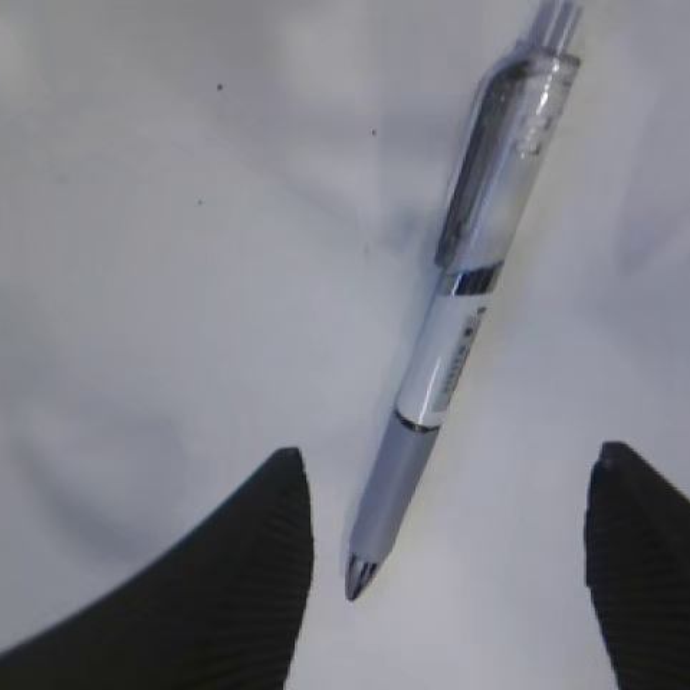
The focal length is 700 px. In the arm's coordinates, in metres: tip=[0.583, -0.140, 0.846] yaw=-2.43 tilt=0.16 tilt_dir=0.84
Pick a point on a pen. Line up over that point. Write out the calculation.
Pen: at (522, 94)
Going straight down, the gripper lands at: (468, 355)
Error right in the picture: about 0.009 m
Error up in the picture: about 0.055 m
Picture right, in the arm's axes = (cos(yaw), sin(yaw)) = (cos(-2.43), sin(-2.43)) = (-0.757, -0.653)
Picture up, in the arm's axes = (-sin(yaw), cos(yaw)) = (0.653, -0.757)
Move = error right * picture right + error up * picture up = 0.009 * (-0.757, -0.653) + 0.055 * (0.653, -0.757) = (0.029, -0.048) m
New position = tip + move = (0.583, -0.140) + (0.029, -0.048) = (0.612, -0.188) m
Distance to move = sqrt(0.029^2 + (-0.048)^2) = 0.056 m
Already lined up (within 0.02 m)? 0.056 >= 0.02, so no
